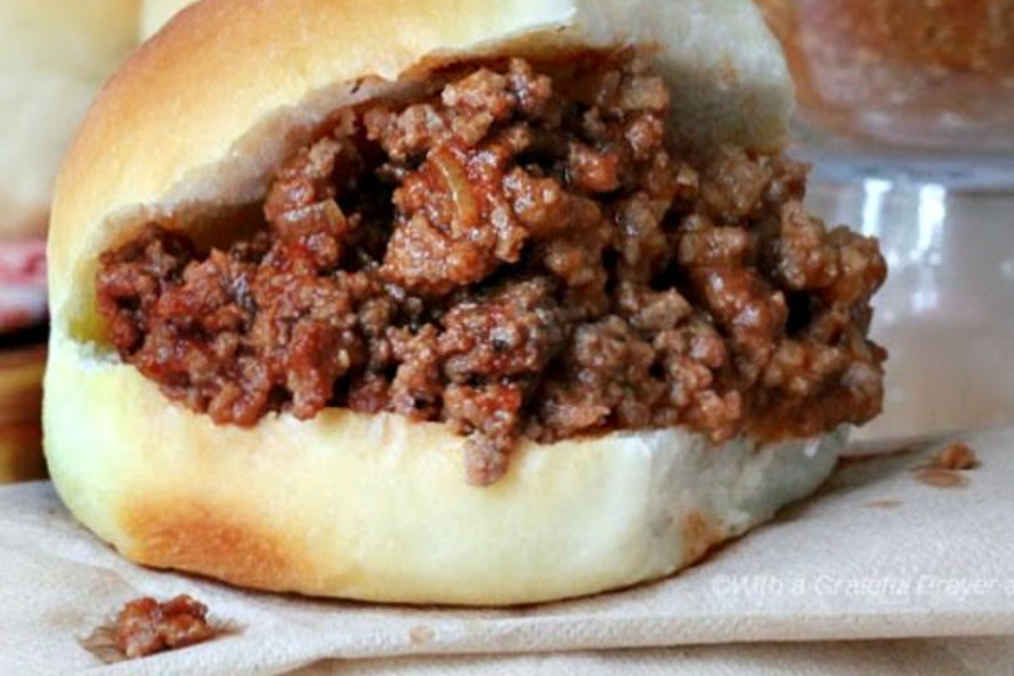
> Which of the glass pedestal bowl at pixel x=1003, y=44 or the bottom half of bun at pixel x=394, y=495 is the shorter distance from the camera?
The bottom half of bun is nearer the lens.
> Guess the length of the bottom half of bun at pixel x=394, y=495.
About 8.6 cm, I think.
